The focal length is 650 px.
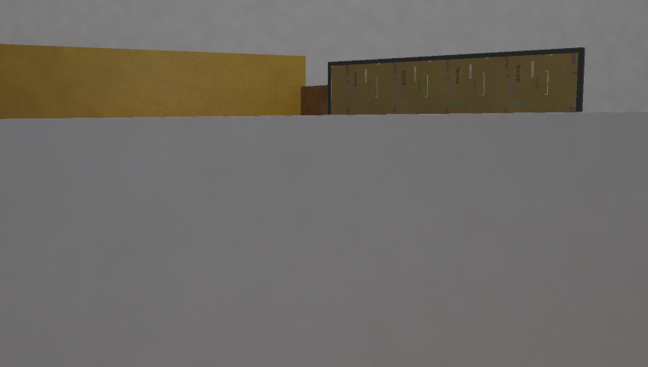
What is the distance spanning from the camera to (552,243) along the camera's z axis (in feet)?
2.606

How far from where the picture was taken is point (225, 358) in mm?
589

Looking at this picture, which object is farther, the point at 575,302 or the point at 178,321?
the point at 575,302

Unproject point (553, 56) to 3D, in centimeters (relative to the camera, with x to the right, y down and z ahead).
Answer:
(41.2, -22.7, 116.7)

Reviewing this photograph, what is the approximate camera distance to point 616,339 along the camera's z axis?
87.7 cm

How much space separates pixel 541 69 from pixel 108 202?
898 mm

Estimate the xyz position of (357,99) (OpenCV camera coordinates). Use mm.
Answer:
(73, -186, 1434)

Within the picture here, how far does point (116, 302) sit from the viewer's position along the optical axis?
53.4cm

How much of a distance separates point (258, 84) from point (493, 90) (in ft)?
3.467

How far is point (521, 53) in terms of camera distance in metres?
1.202

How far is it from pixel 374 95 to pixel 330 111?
0.123m

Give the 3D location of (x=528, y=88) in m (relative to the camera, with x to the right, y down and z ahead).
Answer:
(0.377, -0.176, 1.200)

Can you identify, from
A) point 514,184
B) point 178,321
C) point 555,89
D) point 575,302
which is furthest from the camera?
point 555,89

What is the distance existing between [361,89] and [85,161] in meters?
0.971

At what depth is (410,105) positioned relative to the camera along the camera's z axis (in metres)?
1.354

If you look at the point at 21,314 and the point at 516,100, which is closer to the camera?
the point at 21,314

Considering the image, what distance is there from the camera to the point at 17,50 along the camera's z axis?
1.773 meters

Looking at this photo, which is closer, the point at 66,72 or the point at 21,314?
the point at 21,314

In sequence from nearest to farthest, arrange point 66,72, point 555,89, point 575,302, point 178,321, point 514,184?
point 178,321 < point 514,184 < point 575,302 < point 555,89 < point 66,72

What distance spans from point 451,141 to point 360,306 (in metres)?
0.201

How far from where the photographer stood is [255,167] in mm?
585

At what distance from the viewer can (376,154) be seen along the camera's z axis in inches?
25.58

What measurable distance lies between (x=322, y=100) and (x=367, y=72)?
2.264 feet
